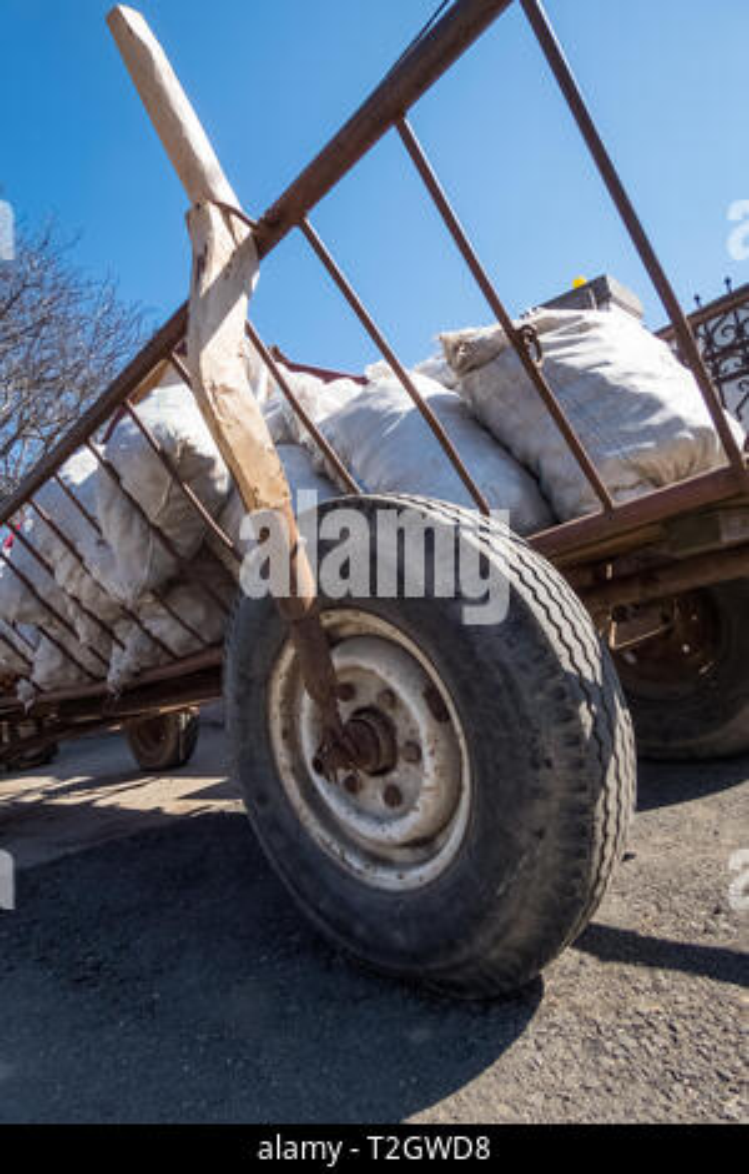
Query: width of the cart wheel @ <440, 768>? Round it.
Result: Roughly 0.7 metres.
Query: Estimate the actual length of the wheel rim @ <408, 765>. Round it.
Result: Roughly 0.4 metres.
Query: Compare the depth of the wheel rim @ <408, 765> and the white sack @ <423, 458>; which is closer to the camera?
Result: The wheel rim.
